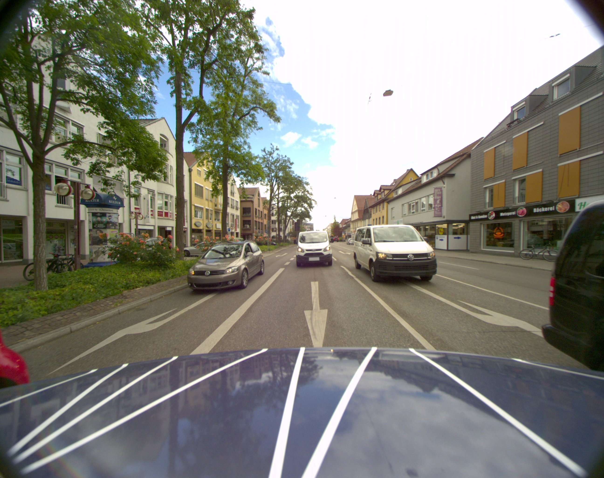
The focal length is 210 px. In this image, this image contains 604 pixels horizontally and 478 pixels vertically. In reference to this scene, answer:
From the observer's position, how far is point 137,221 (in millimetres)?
18583

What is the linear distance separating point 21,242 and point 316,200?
40.6 meters

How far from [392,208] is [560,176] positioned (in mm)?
25987

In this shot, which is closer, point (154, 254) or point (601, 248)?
point (601, 248)

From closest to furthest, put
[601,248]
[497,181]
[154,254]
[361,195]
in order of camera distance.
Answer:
[601,248], [154,254], [497,181], [361,195]

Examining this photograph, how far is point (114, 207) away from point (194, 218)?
69.0 ft

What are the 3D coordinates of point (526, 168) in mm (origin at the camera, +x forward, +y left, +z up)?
(13692, -14426, 4689)

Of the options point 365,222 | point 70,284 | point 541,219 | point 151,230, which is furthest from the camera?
point 365,222

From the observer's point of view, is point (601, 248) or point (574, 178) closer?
point (601, 248)

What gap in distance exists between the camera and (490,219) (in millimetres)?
16411

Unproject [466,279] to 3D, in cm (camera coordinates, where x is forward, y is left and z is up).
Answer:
(773, -596, -140)

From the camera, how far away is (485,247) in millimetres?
17429

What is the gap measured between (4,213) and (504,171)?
3179 cm

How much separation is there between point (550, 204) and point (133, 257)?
21.1 metres

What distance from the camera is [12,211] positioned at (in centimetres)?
1235

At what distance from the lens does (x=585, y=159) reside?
35.2 feet

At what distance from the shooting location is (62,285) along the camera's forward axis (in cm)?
595

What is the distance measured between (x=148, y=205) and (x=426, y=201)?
3169cm

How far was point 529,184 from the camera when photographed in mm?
13435

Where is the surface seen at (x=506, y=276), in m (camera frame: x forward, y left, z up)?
(8.65, -8.31, -1.43)

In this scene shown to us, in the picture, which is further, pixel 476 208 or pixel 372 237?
pixel 476 208

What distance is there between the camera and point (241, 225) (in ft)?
170

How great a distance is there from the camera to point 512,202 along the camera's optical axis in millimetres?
14704
